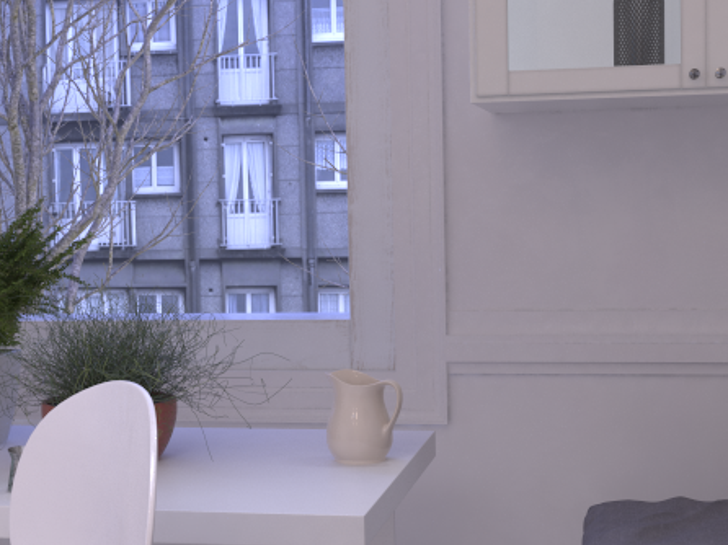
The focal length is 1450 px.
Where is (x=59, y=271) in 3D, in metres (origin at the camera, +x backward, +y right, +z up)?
(-2.76, -0.58, 0.00)

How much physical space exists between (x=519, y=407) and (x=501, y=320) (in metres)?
0.19

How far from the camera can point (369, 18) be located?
3076 mm

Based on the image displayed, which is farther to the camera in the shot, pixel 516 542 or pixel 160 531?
pixel 516 542

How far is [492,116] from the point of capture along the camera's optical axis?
3004 mm

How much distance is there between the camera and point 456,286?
3039mm

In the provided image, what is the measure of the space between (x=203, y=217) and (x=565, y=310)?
3804mm

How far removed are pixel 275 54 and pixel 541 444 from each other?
3803 mm

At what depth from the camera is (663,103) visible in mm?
2805

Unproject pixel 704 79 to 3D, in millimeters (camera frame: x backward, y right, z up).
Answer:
(-2538, 589, 335)

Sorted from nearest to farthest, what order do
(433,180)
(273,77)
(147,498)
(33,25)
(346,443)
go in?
(147,498) < (346,443) < (433,180) < (33,25) < (273,77)

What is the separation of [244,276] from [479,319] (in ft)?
12.0

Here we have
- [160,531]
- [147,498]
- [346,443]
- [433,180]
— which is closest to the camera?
[147,498]

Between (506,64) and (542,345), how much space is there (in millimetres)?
660

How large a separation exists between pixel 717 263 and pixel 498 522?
70 centimetres

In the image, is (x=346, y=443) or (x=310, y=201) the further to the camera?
(x=310, y=201)

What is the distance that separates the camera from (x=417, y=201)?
120 inches

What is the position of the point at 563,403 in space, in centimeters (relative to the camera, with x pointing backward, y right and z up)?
(-301, 41, -27)

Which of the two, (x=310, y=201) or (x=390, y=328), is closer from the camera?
(x=390, y=328)

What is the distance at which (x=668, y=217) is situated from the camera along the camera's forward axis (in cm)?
295

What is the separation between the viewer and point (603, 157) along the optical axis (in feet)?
9.74

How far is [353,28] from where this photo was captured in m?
3.08

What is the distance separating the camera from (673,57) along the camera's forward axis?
8.36 feet
